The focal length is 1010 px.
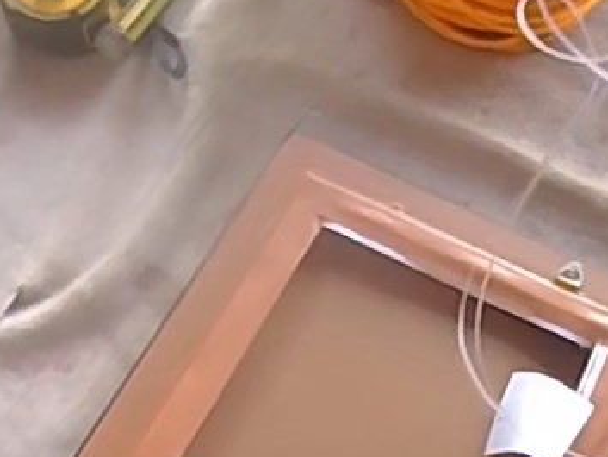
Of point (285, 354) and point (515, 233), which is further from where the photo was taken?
point (515, 233)

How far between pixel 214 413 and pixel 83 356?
0.270ft

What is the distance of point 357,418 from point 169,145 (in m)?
0.192

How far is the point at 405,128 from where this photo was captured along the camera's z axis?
589mm

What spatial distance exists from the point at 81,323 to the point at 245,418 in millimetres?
105

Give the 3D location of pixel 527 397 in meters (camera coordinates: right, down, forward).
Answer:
(0.110, 0.083, 0.491)

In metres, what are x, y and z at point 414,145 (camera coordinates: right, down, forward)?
(0.063, -0.047, 0.584)

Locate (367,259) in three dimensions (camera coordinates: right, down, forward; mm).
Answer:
(33, 17, 527)

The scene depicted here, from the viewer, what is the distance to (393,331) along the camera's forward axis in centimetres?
51.4

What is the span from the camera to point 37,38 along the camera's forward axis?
23.42 inches

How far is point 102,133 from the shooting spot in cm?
58.6

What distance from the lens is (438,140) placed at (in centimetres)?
58.7

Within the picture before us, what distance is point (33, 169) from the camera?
0.572 m

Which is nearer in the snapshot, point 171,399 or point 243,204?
point 171,399

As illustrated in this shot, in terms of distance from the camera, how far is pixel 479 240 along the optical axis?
21.77 inches

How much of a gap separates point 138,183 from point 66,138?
5.9 cm

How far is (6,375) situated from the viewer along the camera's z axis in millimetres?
507

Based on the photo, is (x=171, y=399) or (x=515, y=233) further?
(x=515, y=233)

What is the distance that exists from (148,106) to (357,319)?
0.186m

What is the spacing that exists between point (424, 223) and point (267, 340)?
0.112 m

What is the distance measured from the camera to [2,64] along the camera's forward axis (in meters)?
0.604
